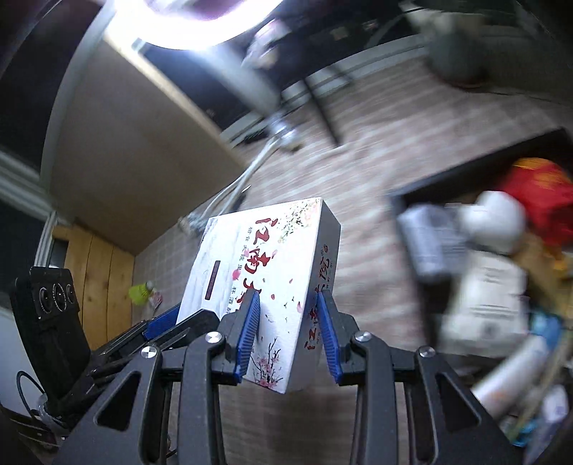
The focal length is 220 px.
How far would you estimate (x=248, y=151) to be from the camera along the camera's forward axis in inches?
16.99

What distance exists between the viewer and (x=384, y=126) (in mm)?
279

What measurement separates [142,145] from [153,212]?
0.645ft

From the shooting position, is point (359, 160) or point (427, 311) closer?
point (427, 311)

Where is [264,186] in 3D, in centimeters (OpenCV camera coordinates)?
(-3.9, -8.8, 37.3)

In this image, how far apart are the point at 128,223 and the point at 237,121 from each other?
40.0 centimetres

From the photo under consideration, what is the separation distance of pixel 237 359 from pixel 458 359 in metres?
0.180

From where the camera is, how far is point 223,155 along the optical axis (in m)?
0.377

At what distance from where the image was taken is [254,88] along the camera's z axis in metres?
0.350

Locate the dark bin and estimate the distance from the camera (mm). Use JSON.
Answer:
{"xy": [466, 172], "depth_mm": 163}

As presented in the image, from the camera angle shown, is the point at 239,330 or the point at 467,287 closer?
the point at 239,330

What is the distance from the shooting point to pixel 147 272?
0.553m

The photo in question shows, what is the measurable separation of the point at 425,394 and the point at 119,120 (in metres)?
0.479

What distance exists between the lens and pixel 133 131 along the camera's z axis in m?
0.297

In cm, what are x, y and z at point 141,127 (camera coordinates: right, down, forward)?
(-26.2, -19.7, 29.6)

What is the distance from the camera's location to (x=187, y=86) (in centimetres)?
32.9

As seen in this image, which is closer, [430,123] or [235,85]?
[430,123]

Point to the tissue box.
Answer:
(264, 257)

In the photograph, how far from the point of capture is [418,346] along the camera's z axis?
0.178 meters
